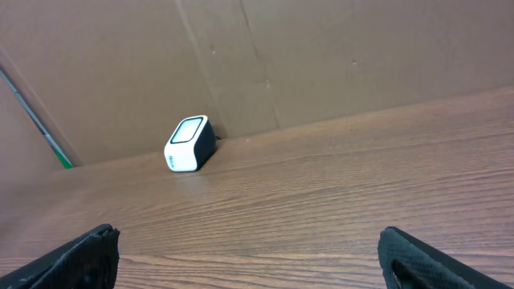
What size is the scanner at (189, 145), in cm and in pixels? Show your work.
Physical size ≈ 14.0 cm
Edge pixels: (169, 168), (210, 123)
Size in pixels = √((210 - 169)² + (168 - 123)²) = 61 px
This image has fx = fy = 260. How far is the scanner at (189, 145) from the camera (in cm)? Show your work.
Distance = focal length × physical size / size in pixels = 260 × 14.0 / 61 = 59.7 cm
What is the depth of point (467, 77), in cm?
50.3
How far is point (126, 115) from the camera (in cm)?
79.3
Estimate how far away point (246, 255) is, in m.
0.330
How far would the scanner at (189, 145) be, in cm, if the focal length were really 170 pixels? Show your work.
Distance = focal length × physical size / size in pixels = 170 × 14.0 / 61 = 39.0 cm
